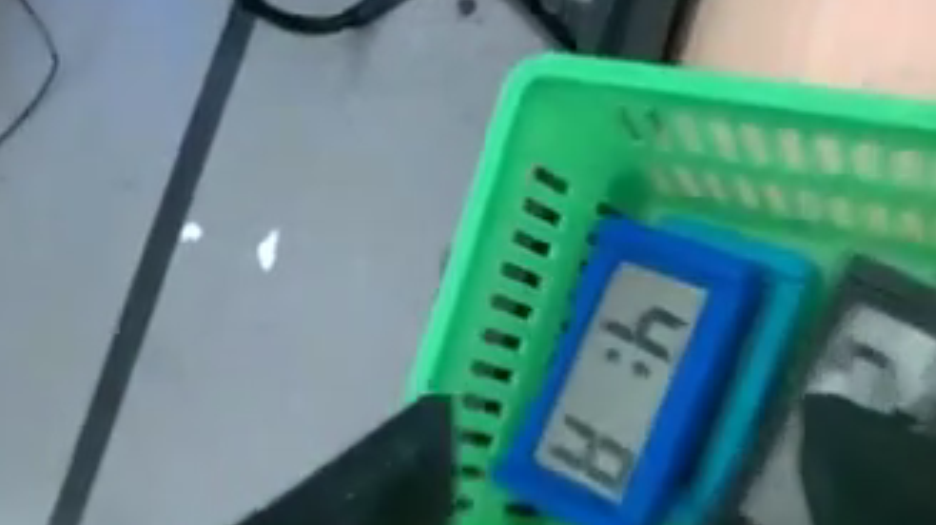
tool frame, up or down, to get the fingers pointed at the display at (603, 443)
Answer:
down
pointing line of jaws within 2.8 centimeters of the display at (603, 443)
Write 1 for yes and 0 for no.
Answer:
0
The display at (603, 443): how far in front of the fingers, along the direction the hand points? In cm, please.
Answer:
6.3 centimeters
